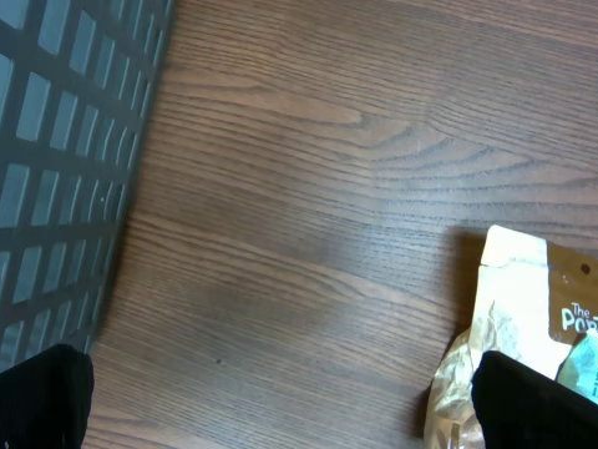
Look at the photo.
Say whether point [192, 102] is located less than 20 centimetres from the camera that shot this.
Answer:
no
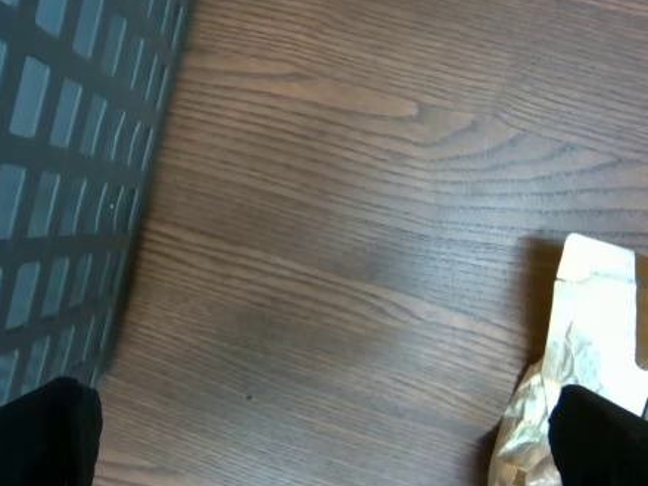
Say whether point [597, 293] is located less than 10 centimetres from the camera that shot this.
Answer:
no
